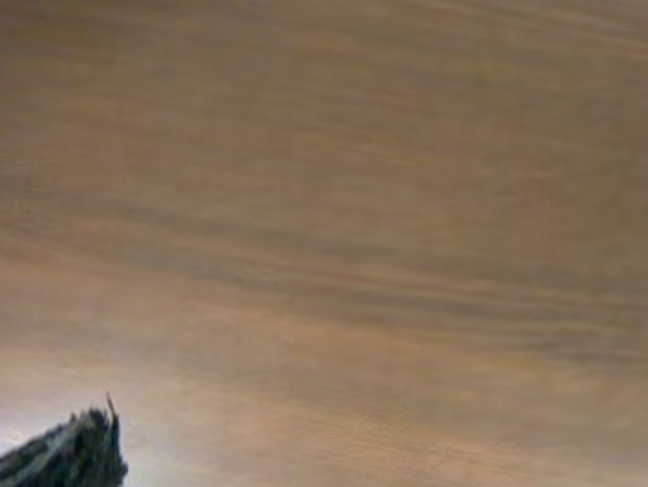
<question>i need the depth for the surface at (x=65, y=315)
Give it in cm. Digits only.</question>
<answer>37</answer>
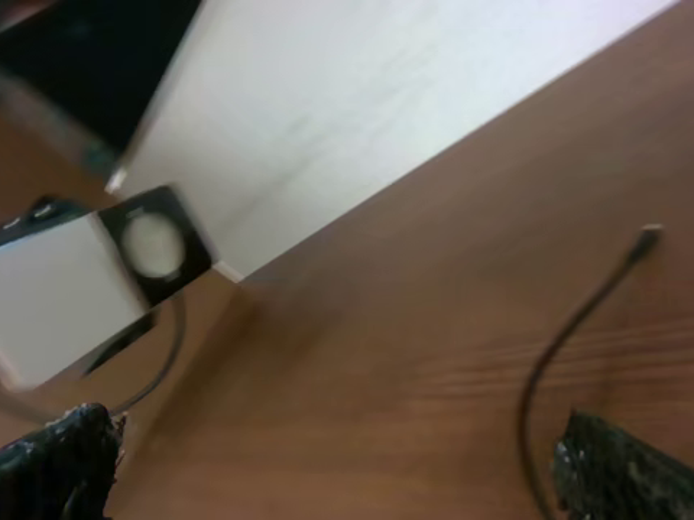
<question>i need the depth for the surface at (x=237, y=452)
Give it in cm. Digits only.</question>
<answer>55</answer>
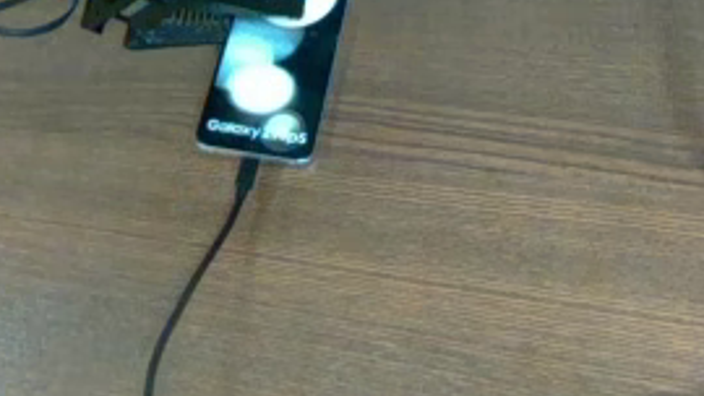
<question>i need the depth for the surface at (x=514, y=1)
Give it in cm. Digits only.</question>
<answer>51</answer>
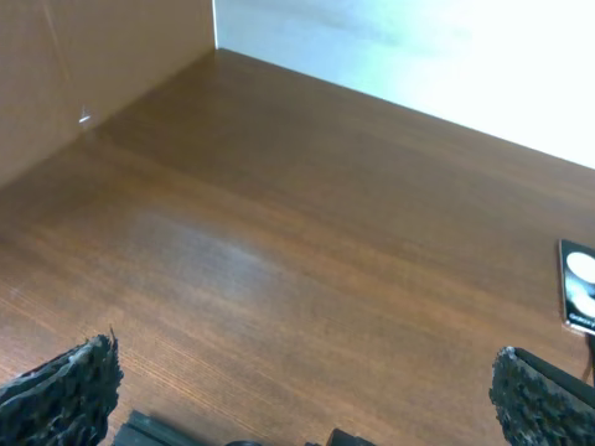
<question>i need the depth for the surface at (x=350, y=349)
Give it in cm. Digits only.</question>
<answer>46</answer>
